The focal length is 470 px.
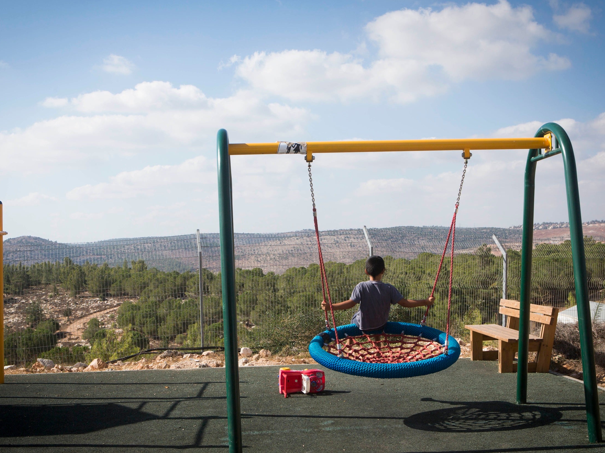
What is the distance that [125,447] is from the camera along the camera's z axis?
369 cm

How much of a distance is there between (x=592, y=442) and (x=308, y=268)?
557cm

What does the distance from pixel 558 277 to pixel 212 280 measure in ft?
22.8

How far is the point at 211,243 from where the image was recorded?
26.9 ft

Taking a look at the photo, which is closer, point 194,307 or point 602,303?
point 194,307

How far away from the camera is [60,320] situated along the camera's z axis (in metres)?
8.56

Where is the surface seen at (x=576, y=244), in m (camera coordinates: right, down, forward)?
(2.11, 0.14, 3.78)

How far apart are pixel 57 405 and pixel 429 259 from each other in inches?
300

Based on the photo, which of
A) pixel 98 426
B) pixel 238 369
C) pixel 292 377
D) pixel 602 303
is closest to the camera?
pixel 238 369

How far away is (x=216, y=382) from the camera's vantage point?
5.75 m

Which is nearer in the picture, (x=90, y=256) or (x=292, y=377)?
(x=292, y=377)

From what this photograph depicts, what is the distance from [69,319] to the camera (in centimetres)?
836

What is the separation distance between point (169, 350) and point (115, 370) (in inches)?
47.4

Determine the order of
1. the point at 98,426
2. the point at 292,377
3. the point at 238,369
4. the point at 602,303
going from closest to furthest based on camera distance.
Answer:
the point at 238,369 < the point at 98,426 < the point at 292,377 < the point at 602,303

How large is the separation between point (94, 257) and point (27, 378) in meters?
2.57

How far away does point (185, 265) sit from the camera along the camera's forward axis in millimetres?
8093

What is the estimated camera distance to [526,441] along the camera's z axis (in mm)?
3813

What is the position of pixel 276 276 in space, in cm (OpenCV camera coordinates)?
(-48, 91, 849)

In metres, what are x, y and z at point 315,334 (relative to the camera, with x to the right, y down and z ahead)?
(0.22, 1.84, 8.06)

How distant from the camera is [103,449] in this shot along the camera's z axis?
12.0 ft

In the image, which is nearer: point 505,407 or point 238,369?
point 238,369

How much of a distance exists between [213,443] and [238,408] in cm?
55

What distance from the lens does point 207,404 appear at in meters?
4.84
